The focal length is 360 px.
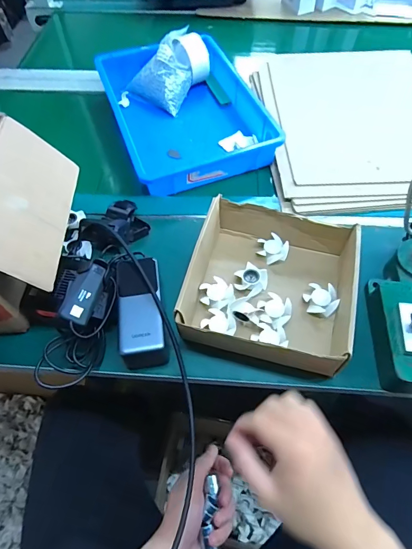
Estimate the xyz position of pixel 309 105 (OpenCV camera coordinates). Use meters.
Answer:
(0.210, -0.344, 0.735)

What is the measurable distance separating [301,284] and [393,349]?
14.0 centimetres

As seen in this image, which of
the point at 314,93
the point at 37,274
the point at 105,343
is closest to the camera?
the point at 37,274

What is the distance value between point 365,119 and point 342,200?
27.3 cm

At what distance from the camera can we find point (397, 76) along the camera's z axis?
0.762 meters

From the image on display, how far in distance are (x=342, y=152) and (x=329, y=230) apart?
0.700 ft

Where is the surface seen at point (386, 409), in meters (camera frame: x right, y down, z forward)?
(0.331, 0.248, 0.661)

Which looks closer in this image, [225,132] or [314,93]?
[225,132]

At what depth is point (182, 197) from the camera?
60.3cm

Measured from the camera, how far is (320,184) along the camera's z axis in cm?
57.5

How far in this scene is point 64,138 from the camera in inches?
50.43

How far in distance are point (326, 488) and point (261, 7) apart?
42.72 inches

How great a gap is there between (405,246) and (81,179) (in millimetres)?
1222

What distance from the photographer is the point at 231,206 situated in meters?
0.513

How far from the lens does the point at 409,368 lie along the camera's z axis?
1.292ft

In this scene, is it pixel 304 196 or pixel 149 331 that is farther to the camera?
pixel 304 196

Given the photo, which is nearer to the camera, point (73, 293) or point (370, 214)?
point (73, 293)

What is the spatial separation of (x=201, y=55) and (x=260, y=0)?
38.9 cm

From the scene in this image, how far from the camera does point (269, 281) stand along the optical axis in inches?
19.71

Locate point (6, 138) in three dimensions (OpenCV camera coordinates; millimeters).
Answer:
(-228, -156, 414)

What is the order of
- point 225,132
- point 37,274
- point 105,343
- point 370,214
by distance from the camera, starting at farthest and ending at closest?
point 225,132 → point 370,214 → point 105,343 → point 37,274

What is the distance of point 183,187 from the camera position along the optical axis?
1.923 feet

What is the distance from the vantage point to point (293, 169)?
1.955 ft
